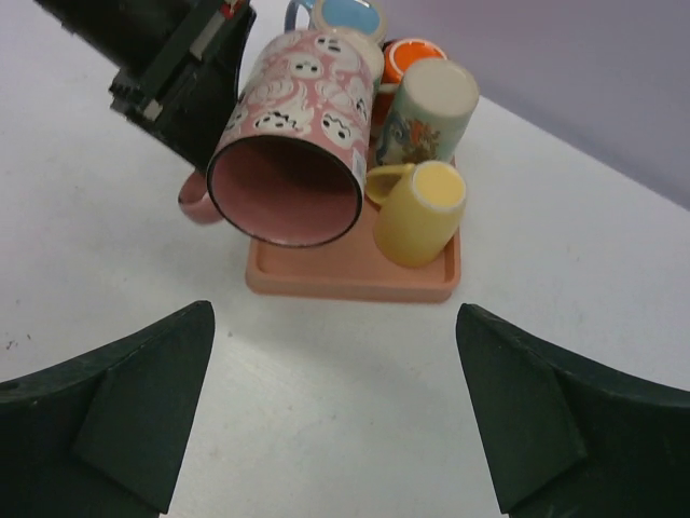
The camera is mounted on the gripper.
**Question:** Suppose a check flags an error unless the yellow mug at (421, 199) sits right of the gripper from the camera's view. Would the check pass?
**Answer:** yes

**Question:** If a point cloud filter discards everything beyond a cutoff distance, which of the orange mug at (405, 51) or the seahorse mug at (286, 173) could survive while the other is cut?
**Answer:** the seahorse mug

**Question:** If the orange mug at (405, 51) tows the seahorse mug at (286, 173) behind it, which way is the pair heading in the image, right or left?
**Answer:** right

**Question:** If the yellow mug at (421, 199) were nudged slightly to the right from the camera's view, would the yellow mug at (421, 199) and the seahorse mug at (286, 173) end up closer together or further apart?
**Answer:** further apart

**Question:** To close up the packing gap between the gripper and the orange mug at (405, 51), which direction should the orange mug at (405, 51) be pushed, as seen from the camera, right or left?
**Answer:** left

